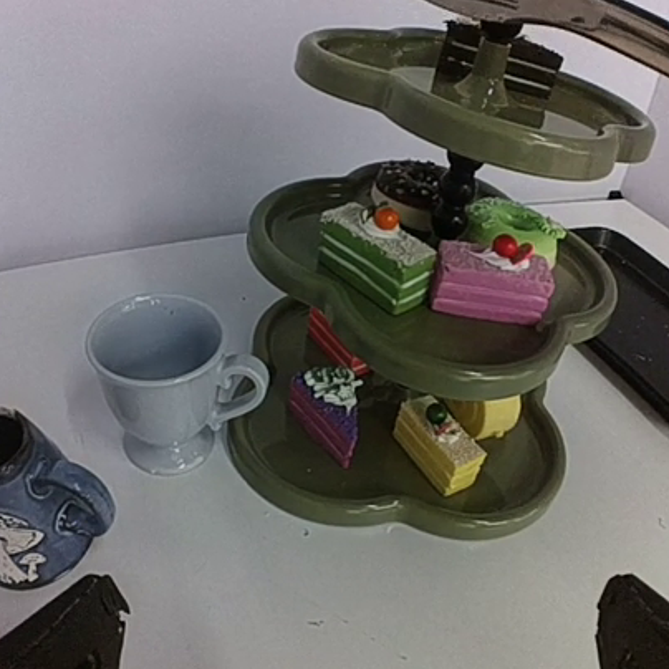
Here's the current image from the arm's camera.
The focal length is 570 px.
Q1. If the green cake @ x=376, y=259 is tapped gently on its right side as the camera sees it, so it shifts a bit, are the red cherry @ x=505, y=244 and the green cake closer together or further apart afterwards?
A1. further apart

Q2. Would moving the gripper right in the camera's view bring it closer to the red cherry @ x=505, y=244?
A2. yes

